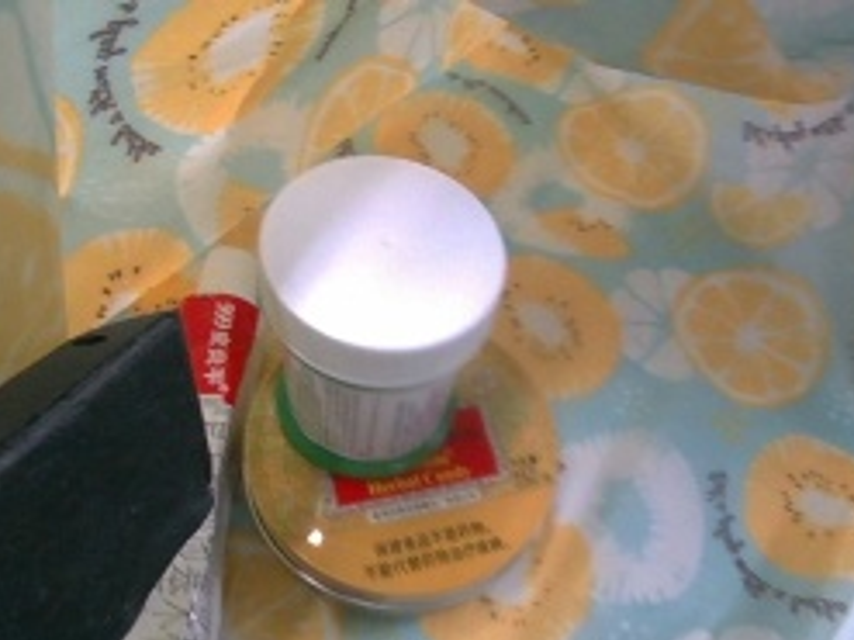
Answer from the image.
Prompt: Is this statement false or true: the red-and-white tube is not to the right of the white-lidded jar? Return JSON.
Response: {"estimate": "true"}

Prompt: If y counts upward from the bottom of the image, does min(y of the white-lidded jar, y of the red-and-white tube) equal the y of the white-lidded jar? Return JSON.
Response: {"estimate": "no"}

Prompt: If the photo were cut along a vertical line running between the white-lidded jar and the red-and-white tube, which piece would hold the white-lidded jar, the left or right one? Return JSON.
Response: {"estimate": "right"}

Prompt: Once the picture is rotated 180 degrees, which would have the smaller top-origin y pixel value, the white-lidded jar or the red-and-white tube? Return JSON.
Response: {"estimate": "the red-and-white tube"}

